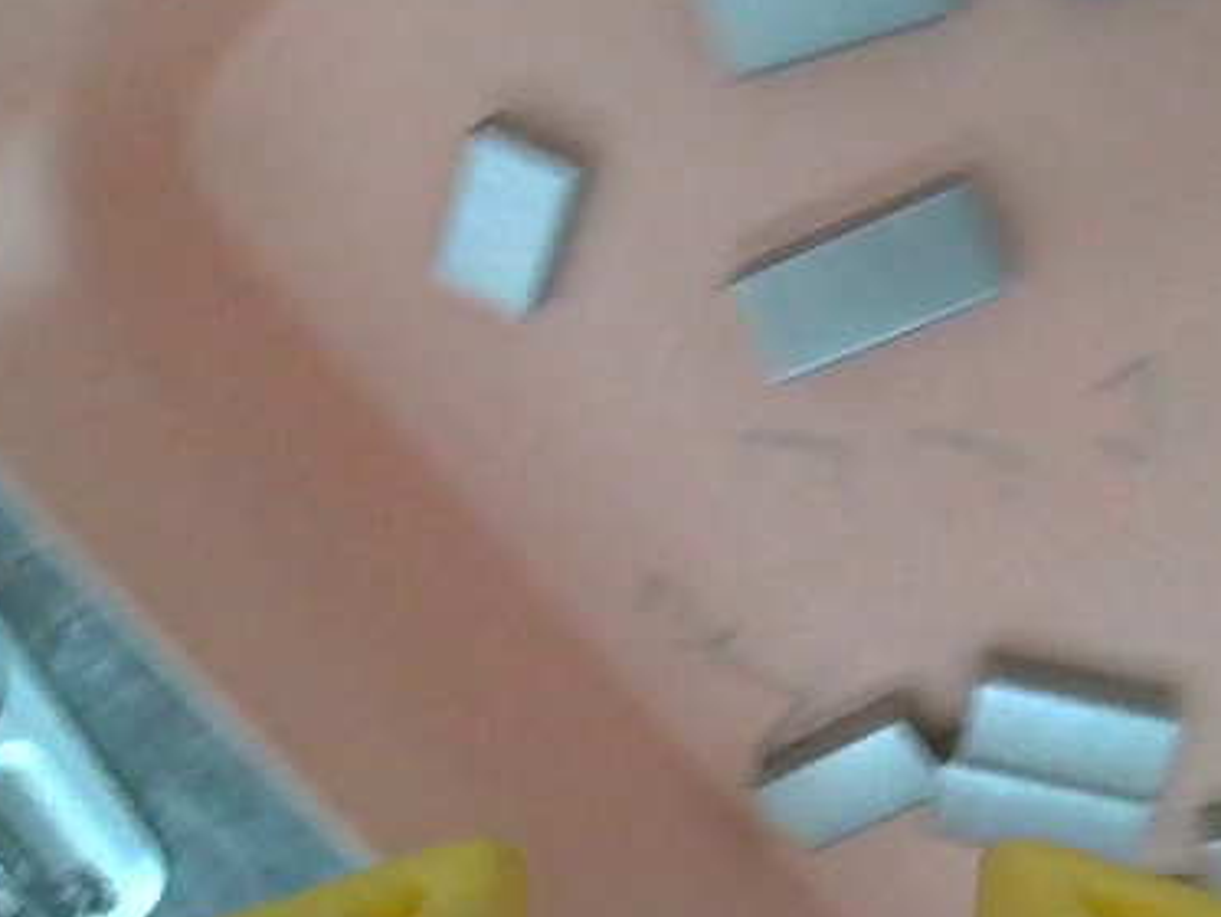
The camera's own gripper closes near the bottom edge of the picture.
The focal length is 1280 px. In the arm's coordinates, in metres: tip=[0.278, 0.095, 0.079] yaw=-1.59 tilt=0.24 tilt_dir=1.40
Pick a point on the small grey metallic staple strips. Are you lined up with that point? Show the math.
Small grey metallic staple strips: pixel (872, 273)
Spot straight below the gripper: (883, 501)
Gap right in the image ≈ -0.002 m
Gap up in the image ≈ 0.029 m
Image right, in the arm's axes = (cos(yaw), sin(yaw)) = (cos(-1.59), sin(-1.59)) = (-0.019, -1.000)
Image up, in the arm's axes = (-sin(yaw), cos(yaw)) = (1.000, -0.019)
Move = gap right × image right + gap up × image up = -0.002 × (-0.019, -1.000) + 0.029 × (1.000, -0.019) = (0.029, 0.001) m
Target = tip + move = (0.278, 0.095) + (0.029, 0.001) = (0.307, 0.096) m
Distance to move = √(0.029² + 0.001²) = 0.029 m
Lined up (within 0.02 m)? 0.029 ≥ 0.02, so no
